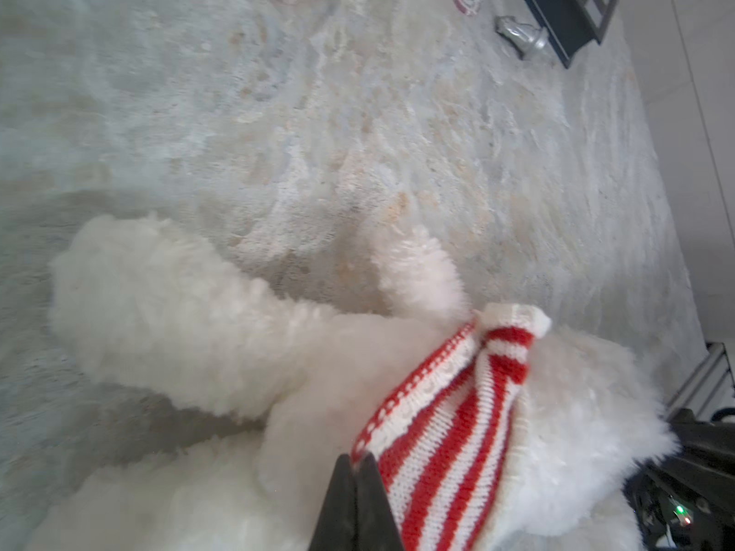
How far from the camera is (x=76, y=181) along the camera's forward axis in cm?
14.9

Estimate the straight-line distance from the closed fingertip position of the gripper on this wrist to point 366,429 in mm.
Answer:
12

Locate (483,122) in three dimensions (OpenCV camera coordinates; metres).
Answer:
(0.114, -0.141, 0.320)

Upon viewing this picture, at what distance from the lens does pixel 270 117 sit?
20.6 cm

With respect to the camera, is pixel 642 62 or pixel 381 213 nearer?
pixel 381 213

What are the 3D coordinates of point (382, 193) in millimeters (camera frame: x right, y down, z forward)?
(11, -58, 242)

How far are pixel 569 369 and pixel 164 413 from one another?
208 millimetres

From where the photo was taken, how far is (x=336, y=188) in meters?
0.223

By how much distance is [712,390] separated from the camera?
0.473 m

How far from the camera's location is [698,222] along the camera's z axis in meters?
0.558

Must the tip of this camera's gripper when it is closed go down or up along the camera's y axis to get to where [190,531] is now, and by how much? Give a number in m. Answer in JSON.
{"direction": "down", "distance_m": 0.033}

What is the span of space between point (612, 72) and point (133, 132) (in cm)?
62.4

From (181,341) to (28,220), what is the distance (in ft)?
0.318

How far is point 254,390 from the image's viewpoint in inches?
5.18

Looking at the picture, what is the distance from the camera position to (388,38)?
0.889 feet

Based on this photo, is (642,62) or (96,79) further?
(642,62)

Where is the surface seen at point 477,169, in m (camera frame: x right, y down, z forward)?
(0.104, -0.093, 0.304)

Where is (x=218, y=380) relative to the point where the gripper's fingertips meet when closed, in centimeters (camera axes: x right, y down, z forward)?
(-5.9, -1.4, 3.6)

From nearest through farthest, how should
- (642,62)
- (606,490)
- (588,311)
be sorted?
(606,490), (588,311), (642,62)

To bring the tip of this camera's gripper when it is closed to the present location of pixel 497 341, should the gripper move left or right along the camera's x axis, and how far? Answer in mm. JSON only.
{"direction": "right", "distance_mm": 63}

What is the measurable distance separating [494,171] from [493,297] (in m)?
0.120

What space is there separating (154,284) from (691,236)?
79.3cm

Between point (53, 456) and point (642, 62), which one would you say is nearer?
point (53, 456)

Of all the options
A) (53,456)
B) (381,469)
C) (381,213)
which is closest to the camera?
(381,469)

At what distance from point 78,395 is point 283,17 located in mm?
249

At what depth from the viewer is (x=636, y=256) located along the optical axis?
45.0 centimetres

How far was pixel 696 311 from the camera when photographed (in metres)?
0.536
